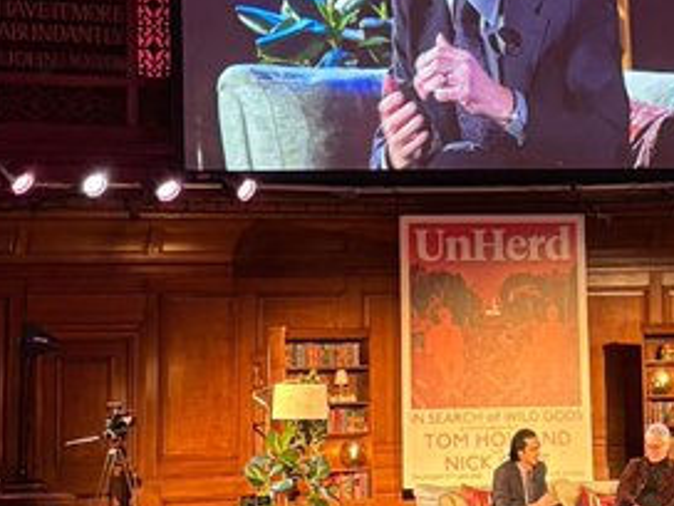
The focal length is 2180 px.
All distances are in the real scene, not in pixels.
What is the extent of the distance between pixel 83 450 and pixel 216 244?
1.64 metres

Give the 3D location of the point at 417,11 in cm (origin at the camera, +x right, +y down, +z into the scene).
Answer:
(55, -166, 1487)

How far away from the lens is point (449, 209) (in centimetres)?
1510

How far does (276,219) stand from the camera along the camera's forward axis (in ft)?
49.0

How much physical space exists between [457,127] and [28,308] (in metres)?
3.10

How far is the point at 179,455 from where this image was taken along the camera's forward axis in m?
14.8

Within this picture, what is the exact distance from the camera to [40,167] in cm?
1463

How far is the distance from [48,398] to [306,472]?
1.91 m

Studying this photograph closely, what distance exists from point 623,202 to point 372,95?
6.36 feet

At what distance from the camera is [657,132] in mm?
15046

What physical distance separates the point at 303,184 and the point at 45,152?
1.73 meters

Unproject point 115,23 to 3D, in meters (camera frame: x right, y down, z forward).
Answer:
(-1.51, -1.56, 14.85)

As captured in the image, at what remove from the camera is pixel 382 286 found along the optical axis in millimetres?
15234

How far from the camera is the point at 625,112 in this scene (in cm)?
1503

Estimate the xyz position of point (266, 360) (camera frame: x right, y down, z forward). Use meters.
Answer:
(-0.48, 0.73, 14.96)

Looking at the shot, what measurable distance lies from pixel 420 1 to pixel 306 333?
2.43m

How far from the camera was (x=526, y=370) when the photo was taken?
14.5 meters

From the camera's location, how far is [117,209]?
47.3ft
